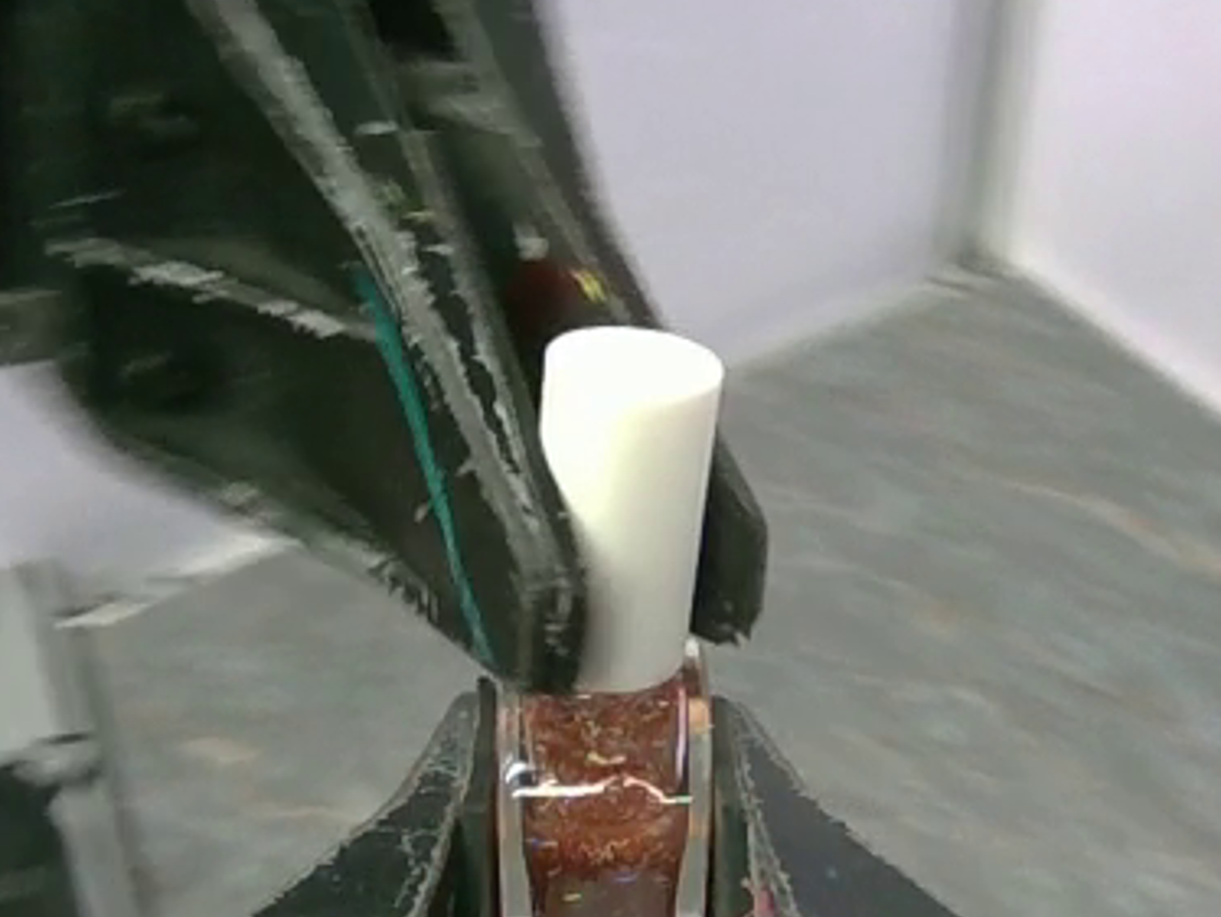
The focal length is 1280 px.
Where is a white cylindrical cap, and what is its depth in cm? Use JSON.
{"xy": [631, 396], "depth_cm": 10.3}
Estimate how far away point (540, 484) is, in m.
0.11
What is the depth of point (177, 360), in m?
0.14
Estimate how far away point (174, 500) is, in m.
0.83
